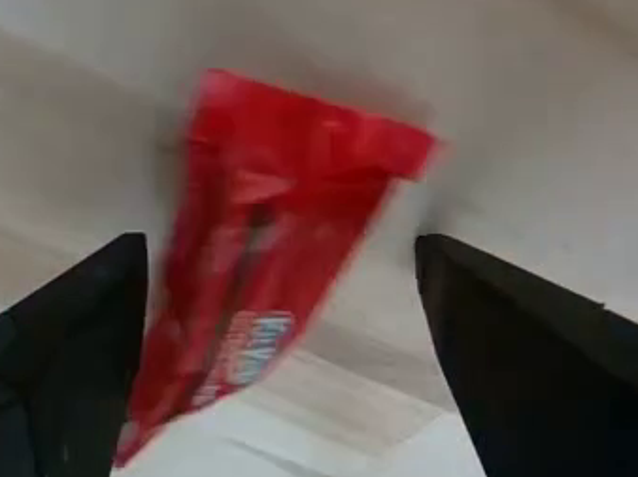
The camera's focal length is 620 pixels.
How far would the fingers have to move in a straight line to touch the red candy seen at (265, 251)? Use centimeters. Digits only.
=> 0.9
